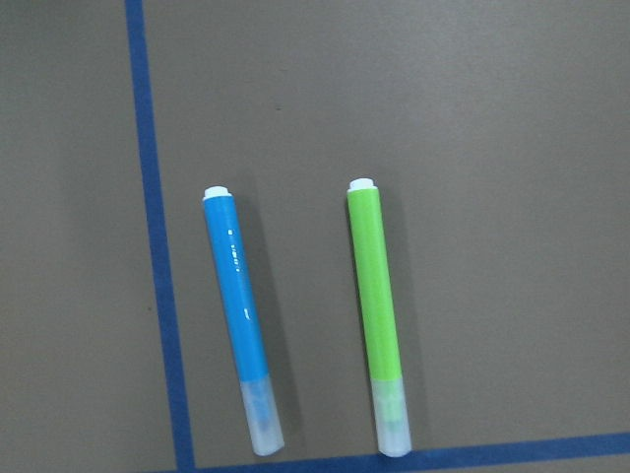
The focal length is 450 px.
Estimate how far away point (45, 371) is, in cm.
24.3
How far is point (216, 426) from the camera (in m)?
0.233
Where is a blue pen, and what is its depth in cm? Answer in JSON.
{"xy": [223, 231], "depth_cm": 22.5}
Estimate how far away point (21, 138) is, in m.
0.252
